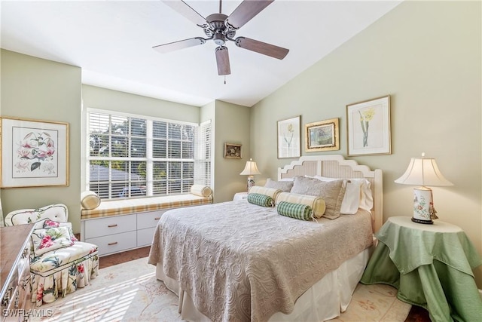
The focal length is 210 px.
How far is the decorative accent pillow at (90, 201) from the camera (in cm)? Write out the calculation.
Edges: (80, 200), (100, 200)
Physical span: about 28.5 cm
Apparent span = 100 - 80 = 20 px
Depth = focal length * physical span / apparent span = 210 * 28.5 / 20 = 299.2 cm
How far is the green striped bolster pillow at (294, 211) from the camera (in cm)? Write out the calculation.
Edges: (276, 207), (312, 214)
Physical span: about 38.3 cm
Apparent span = sqrt((312 - 276)^2 + (214 - 207)^2) = 37 px
Depth = focal length * physical span / apparent span = 210 * 38.3 / 37 = 217.4 cm
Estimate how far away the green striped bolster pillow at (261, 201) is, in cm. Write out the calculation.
Edges: (247, 196), (273, 203)
Physical span: about 35.8 cm
Apparent span = sqrt((273 - 247)^2 + (203 - 196)^2) = 27 px
Depth = focal length * physical span / apparent span = 210 * 35.8 / 27 = 278.4 cm
